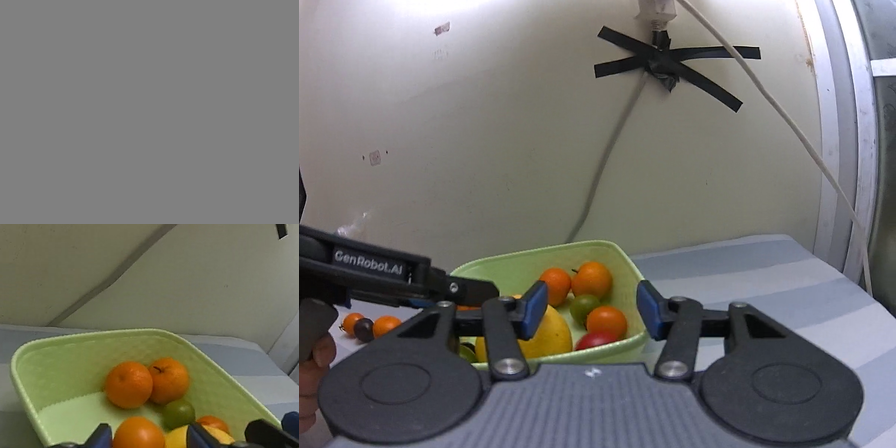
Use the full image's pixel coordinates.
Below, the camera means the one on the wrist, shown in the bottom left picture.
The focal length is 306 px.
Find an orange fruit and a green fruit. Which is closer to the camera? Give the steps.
Orange fruit: at (138, 444), depth ≈ 14.2 cm
Green fruit: at (178, 412), depth ≈ 24.6 cm
Compare the depths: 14.2 < 24.6
Closer: orange fruit
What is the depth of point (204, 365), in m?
0.28
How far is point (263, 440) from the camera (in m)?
0.17
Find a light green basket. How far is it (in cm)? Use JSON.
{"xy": [32, 365], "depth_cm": 19.8}
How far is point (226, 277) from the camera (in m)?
0.40
